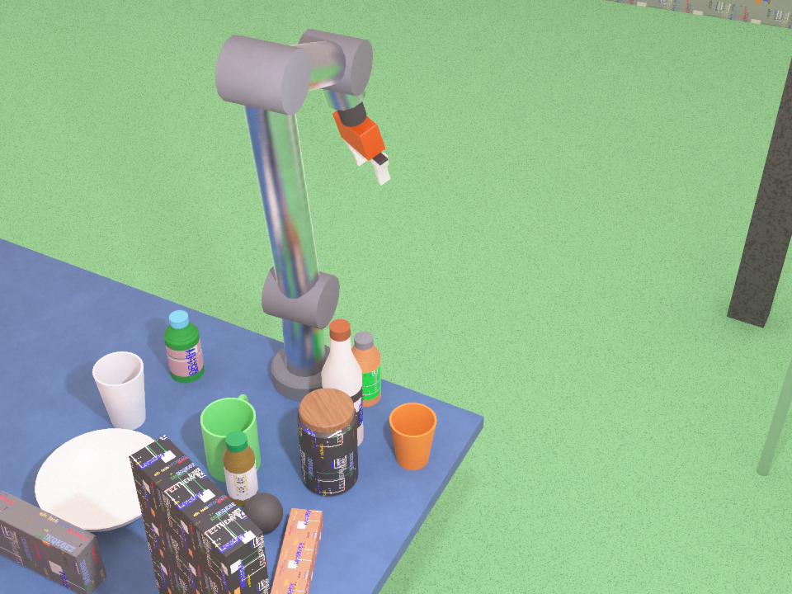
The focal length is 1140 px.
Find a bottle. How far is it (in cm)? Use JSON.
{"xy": [183, 348], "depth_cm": 182.1}
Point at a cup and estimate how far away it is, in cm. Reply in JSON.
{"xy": [124, 396], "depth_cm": 172.9}
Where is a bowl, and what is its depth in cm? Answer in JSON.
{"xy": [92, 480], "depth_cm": 170.6}
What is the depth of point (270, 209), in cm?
159.2
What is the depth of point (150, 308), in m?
2.011
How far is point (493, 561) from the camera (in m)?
2.515
